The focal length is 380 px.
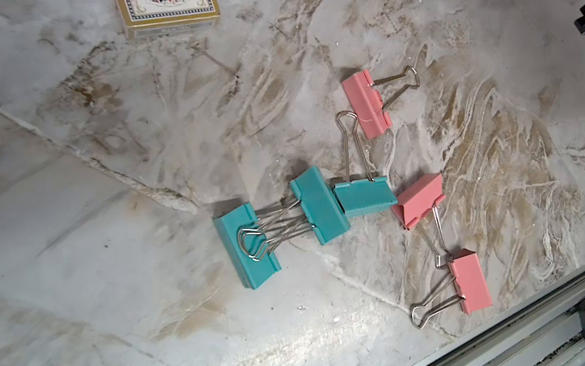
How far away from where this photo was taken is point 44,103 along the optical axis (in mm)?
241

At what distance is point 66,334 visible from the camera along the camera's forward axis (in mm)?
234

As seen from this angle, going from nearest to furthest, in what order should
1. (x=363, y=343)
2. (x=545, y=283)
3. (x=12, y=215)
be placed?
(x=12, y=215) → (x=363, y=343) → (x=545, y=283)

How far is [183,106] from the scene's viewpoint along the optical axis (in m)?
0.267

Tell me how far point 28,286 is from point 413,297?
0.881 feet

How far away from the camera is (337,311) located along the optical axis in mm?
293

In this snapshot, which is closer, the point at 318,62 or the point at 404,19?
the point at 318,62

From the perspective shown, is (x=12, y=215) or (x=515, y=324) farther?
(x=515, y=324)

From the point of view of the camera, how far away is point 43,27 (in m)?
0.244

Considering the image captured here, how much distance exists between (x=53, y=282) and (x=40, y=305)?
0.49 inches

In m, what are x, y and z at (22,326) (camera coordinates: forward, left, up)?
(0.228, 0.145, -0.074)

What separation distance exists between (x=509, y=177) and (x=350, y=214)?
0.203m

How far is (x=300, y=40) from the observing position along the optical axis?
0.302 meters

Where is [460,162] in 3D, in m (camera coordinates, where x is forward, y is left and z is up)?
(0.351, -0.167, 0.018)

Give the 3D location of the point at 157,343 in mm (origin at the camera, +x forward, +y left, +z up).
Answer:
(249, 81, -94)

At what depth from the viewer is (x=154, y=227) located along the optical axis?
25.4 centimetres

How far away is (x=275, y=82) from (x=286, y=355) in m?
0.189

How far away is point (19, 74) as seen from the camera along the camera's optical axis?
0.238 m

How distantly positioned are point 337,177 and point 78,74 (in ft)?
0.602

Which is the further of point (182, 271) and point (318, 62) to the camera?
point (318, 62)

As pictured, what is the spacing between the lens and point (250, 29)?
0.946 ft

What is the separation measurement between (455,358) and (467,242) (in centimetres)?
10.0

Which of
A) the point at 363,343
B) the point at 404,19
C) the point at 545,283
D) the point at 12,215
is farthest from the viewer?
the point at 545,283
